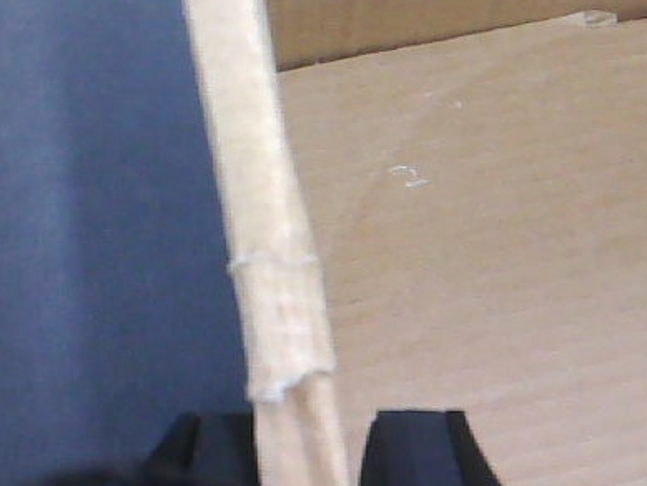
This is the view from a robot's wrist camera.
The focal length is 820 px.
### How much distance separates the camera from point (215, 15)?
Approximately 0.104 m

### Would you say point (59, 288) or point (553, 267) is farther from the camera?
Point (59, 288)

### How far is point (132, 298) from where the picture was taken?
Approximately 0.427 m

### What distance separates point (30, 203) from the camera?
Approximately 0.474 m

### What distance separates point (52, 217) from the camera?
Approximately 0.468 m

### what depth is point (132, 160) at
Approximately 0.448 m

